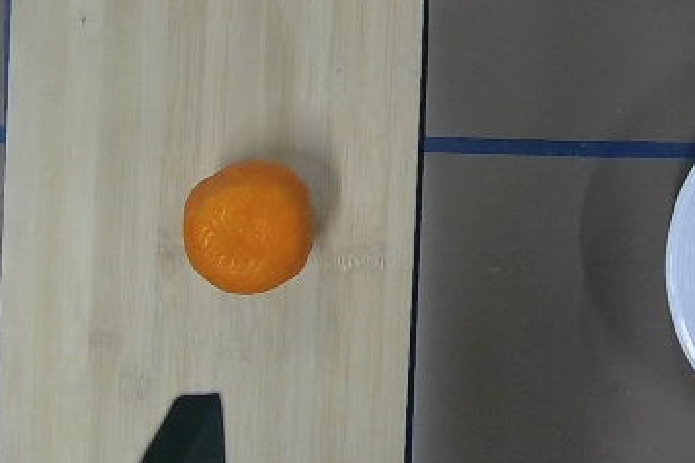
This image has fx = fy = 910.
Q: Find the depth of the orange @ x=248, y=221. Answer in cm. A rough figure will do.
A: It's roughly 47 centimetres from the lens.
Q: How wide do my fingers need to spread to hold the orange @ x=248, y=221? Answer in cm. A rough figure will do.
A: Roughly 7 centimetres.
